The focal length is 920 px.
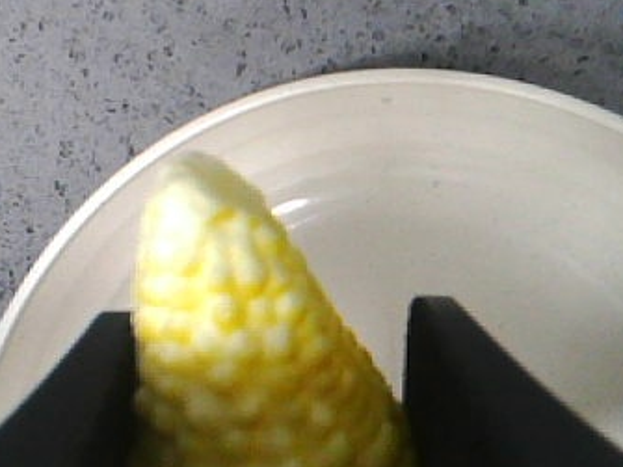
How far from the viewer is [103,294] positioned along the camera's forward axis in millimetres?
217

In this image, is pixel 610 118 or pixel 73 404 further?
pixel 610 118

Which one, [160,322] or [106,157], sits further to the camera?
[106,157]

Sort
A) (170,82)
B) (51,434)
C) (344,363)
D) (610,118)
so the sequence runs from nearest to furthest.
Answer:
(51,434)
(344,363)
(610,118)
(170,82)

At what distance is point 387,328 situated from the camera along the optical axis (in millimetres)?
216

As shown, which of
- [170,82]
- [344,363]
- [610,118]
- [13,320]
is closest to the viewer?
[344,363]

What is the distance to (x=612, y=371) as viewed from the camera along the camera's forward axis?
206 millimetres

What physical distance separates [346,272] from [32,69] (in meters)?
0.10

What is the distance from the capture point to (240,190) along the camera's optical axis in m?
0.11

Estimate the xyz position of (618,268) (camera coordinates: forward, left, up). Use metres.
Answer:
(0.202, -0.065, -0.007)

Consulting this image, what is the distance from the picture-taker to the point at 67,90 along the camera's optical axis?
24.4cm

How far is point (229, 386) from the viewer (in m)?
0.10

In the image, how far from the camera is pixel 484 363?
10.2 centimetres

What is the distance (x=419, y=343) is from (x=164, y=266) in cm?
3.2

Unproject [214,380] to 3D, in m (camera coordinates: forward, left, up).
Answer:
(0.105, 0.011, -0.016)

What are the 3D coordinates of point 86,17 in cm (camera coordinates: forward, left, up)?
(24.4, 6.1, 5.8)

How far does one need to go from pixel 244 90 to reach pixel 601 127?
8.9 cm

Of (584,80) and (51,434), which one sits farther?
(584,80)

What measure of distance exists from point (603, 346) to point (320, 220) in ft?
0.22

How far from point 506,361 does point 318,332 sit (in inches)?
0.83

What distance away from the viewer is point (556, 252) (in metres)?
0.21

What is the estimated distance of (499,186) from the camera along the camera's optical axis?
20.5 cm

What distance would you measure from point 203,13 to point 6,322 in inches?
3.61
